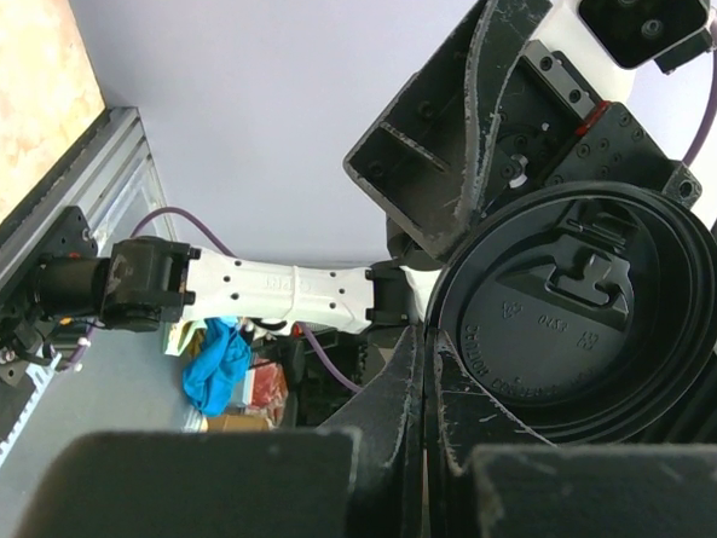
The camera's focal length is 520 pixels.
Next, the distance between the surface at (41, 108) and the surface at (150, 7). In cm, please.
About 20.8 centimetres
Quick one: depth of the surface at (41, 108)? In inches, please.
About 22.5 inches
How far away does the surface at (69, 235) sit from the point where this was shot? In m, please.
About 0.602 metres
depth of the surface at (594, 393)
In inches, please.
About 6.7 inches
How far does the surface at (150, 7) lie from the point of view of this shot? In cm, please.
About 68.3 centimetres
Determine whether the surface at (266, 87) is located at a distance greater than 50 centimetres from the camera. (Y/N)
Y
